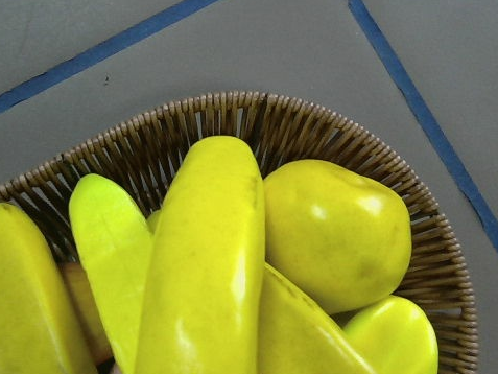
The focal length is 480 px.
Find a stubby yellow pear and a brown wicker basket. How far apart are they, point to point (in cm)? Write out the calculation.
Stubby yellow pear: at (335, 235), depth ~ 20.4 cm
Brown wicker basket: at (326, 132), depth ~ 25.0 cm
Difference across the image ~ 4.8 cm
Depth difference = 25.0 - 20.4 = 4.6 cm
Straight-line distance = sqrt(difference across the image**2 + depth difference**2) = sqrt(4.8**2 + 4.6**2) = 6.6 cm
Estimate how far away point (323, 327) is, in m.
0.181
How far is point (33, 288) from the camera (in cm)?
18.5
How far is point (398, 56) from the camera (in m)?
0.297
